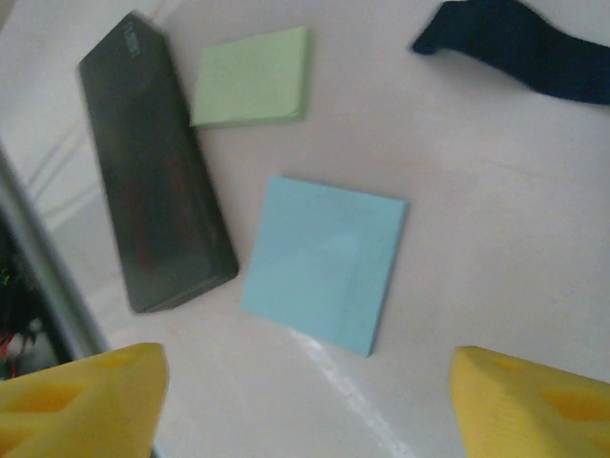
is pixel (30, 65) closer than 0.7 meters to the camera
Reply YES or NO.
YES.
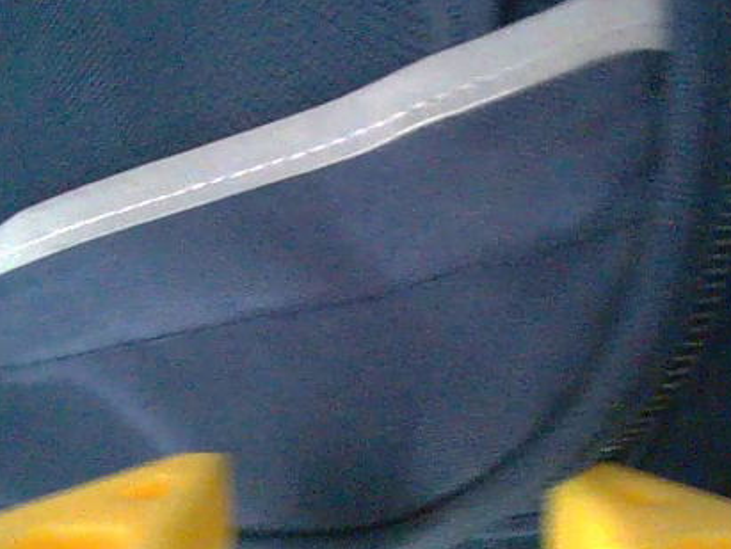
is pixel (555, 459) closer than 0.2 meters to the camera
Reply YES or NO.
YES.
